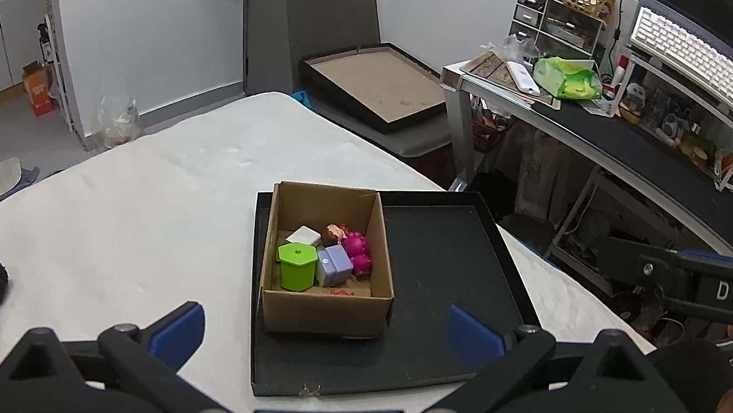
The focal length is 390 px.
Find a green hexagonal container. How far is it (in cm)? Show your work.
Pixel: (298, 265)
Edges: (278, 267), (315, 267)
Span in the image = 315 - 278 = 37 px
Real span ~ 4.9 cm
Distance = focal length * real span / span in the image = 390 * 4.9 / 37 = 51.6 cm
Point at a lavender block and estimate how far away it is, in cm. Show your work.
Pixel: (335, 265)
Edges: (334, 245), (334, 286)
Span in the image = 286 - 245 = 41 px
Real span ~ 5.7 cm
Distance = focal length * real span / span in the image = 390 * 5.7 / 41 = 54.2 cm
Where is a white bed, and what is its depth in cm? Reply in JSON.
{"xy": [133, 230], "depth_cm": 60.3}
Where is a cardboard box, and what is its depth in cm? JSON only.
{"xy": [327, 309], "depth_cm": 43.7}
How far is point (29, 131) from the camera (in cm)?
164.2
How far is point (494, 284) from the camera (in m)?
0.58
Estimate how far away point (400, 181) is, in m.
0.76
